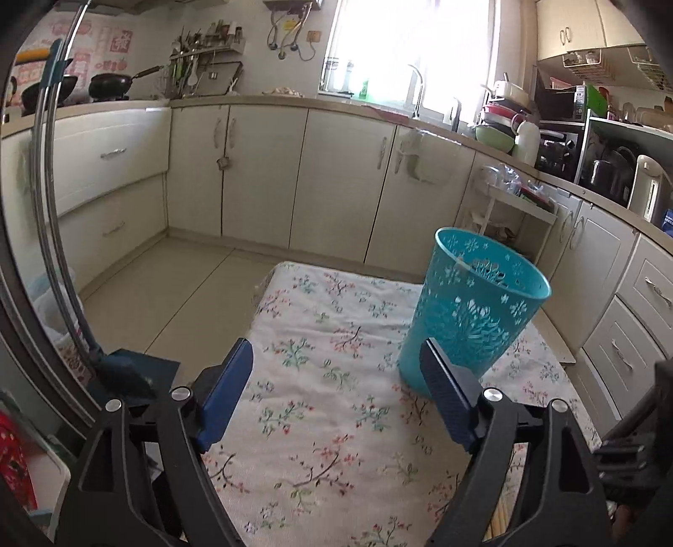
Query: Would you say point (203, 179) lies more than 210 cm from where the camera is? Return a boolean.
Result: False
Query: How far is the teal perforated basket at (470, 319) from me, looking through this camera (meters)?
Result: 0.19 m.
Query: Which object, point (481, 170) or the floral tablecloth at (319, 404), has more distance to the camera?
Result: Point (481, 170).
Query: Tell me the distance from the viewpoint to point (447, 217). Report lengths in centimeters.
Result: 108 cm.
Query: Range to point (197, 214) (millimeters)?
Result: 1185 mm.
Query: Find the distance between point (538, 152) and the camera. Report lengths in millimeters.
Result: 916 mm.
